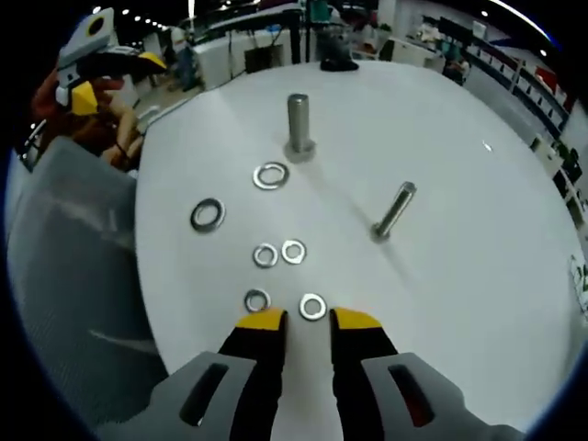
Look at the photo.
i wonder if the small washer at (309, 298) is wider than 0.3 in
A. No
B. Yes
B.
